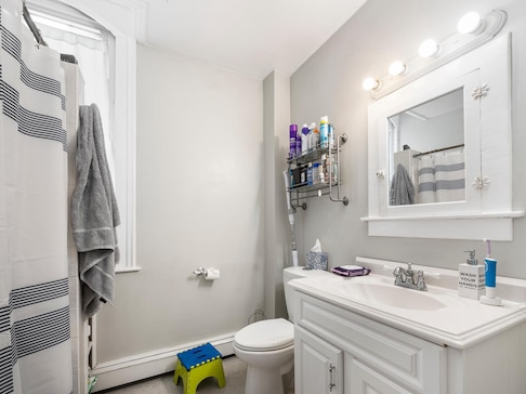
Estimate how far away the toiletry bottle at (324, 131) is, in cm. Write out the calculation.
Opposite edges: (324, 115), (323, 147)
True size ≈ 21.2 cm
Size in the image = √((324 - 323)² + (147 - 115)²) = 32 px
Focal length ≈ 250 px
Depth = focal length × true size / size in the image = 250 × 21.2 / 32 = 165.6 cm
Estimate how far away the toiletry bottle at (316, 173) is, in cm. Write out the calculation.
Opposite edges: (316, 162), (316, 184)
True size ≈ 14.7 cm
Size in the image = 184 - 162 = 22 px
Depth = focal length × true size / size in the image = 250 × 14.7 / 22 = 167.0 cm
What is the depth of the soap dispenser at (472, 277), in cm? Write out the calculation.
Opposite edges: (471, 249), (471, 298)
True size ≈ 19.0 cm
Size in the image = 298 - 249 = 49 px
Depth = focal length × true size / size in the image = 250 × 19.0 / 49 = 96.9 cm
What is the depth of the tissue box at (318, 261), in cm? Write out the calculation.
Opposite edges: (305, 260), (328, 260)
True size ≈ 16.2 cm
Size in the image = 328 - 305 = 23 px
Depth = focal length × true size / size in the image = 250 × 16.2 / 23 = 176.1 cm
